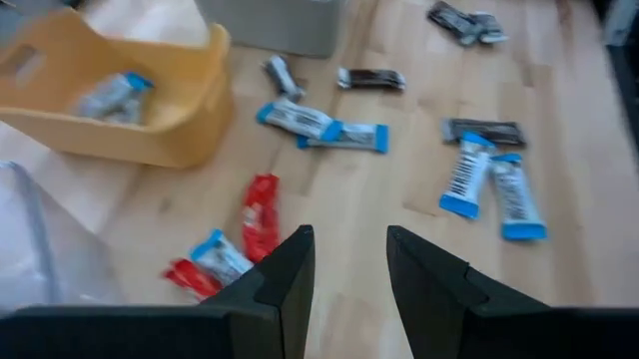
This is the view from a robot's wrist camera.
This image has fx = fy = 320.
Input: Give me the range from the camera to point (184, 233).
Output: About 28.8 cm from the camera.
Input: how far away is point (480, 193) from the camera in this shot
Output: That's 31.0 cm.
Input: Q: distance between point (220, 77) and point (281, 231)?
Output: Approximately 15.5 cm.
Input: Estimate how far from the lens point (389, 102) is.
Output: Looks like 37.3 cm.
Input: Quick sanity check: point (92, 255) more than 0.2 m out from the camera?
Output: yes
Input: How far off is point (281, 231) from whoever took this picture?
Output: Roughly 29.0 cm from the viewpoint.
